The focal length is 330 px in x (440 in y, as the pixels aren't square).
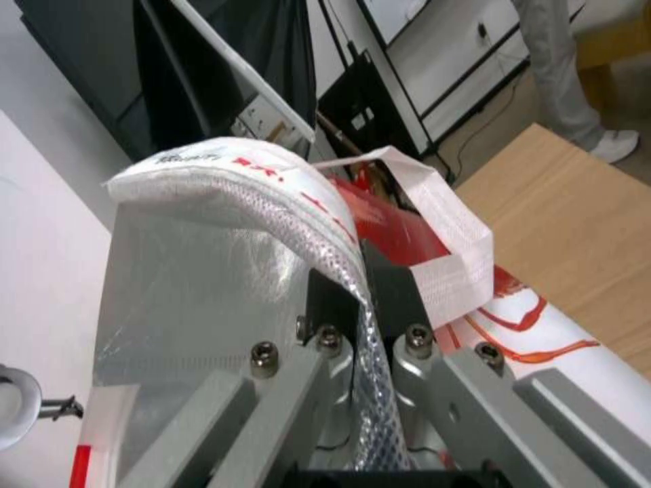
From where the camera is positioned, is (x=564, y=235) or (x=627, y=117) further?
(x=627, y=117)

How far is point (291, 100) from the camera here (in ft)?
3.964

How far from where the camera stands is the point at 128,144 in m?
0.808

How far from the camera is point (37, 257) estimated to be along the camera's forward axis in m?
0.782

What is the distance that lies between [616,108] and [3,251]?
94.80 inches

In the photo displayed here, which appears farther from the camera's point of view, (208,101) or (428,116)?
(428,116)

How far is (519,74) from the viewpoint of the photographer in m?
2.532

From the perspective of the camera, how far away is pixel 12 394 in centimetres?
59.8

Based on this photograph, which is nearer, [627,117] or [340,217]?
[340,217]

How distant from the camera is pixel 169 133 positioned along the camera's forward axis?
910 millimetres

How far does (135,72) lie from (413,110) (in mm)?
1943

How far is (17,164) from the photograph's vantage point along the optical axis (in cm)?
71.1

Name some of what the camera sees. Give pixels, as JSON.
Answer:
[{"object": "bag", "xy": [203, 271]}]

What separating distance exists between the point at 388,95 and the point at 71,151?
217.1cm

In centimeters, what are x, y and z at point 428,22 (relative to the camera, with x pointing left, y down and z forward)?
(-75.7, -124.3, 241.8)

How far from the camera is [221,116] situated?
1086 millimetres

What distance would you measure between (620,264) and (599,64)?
1527 millimetres

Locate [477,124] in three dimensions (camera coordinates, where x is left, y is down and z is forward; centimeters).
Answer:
(-116.9, -69.9, 252.0)
